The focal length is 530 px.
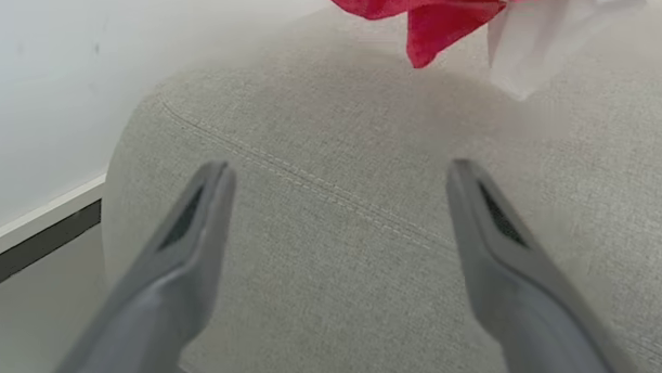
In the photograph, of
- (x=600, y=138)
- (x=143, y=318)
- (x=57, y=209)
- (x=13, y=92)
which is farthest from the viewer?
(x=57, y=209)

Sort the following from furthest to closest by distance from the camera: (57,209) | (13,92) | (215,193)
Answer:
1. (57,209)
2. (13,92)
3. (215,193)

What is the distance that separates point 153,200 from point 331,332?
0.166 metres

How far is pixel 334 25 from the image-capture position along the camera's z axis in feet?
1.678

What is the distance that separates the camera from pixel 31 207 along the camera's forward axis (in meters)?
0.636

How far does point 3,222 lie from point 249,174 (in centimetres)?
40.5

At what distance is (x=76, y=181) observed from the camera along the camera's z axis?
2.227 feet

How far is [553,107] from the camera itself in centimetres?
41.7

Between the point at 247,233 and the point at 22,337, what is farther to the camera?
the point at 22,337

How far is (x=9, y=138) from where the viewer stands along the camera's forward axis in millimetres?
567

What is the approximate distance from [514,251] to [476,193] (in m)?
0.015

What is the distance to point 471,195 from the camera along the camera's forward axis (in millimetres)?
96

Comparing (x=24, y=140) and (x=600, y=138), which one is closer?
(x=600, y=138)

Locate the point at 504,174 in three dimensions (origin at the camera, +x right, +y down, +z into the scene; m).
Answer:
(0.115, -0.009, 0.355)

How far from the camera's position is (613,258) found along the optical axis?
31.6cm

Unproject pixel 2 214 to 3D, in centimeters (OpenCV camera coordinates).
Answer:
(-37.7, 3.2, 60.4)

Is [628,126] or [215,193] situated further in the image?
[628,126]

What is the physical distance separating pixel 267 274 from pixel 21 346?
37.6 cm

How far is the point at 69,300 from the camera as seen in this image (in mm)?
637

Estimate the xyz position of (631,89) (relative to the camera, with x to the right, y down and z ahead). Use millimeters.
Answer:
(268, -87, 466)

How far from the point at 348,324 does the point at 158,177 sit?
0.177 metres

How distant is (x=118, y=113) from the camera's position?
2.248 ft

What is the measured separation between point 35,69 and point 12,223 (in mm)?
189
